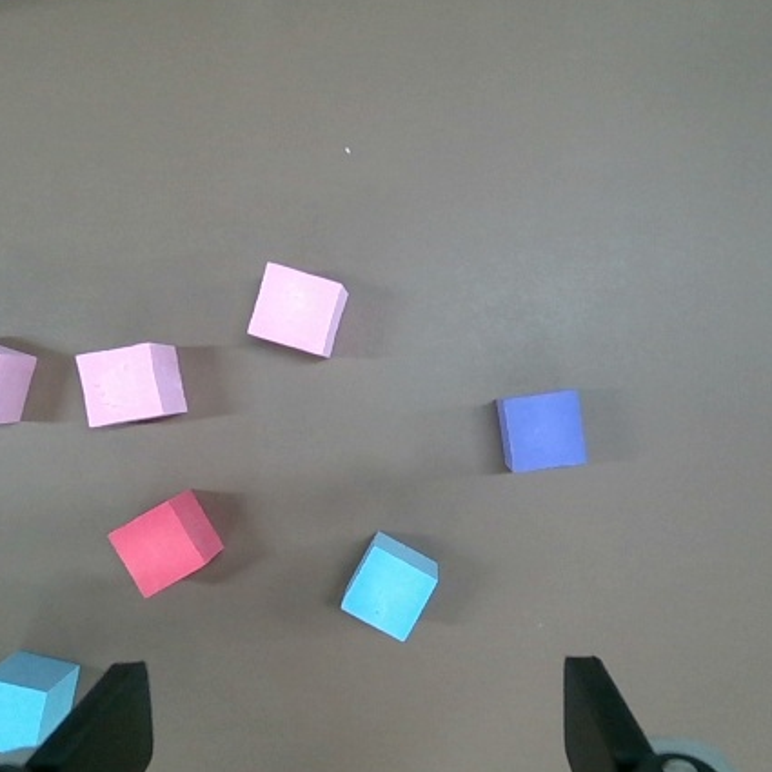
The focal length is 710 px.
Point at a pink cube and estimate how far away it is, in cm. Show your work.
Location: (131, 384)
Endpoints: (84, 392), (179, 374)
Size in the image = √((179 - 84)² + (392 - 374)²) = 97 px
Real size ≈ 7.6 cm
Depth = focal length × real size / size in the image = 710 × 7.6 / 97 = 55.6 cm
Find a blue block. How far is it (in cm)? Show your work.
Location: (393, 583)
Endpoints: (357, 568), (424, 604)
Size in the image = √((424 - 357)² + (604 - 568)²) = 76 px
Real size ≈ 6.2 cm
Depth = focal length × real size / size in the image = 710 × 6.2 / 76 = 57.9 cm
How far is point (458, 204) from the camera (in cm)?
61.2
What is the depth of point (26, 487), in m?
0.63
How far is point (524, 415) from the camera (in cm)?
56.0
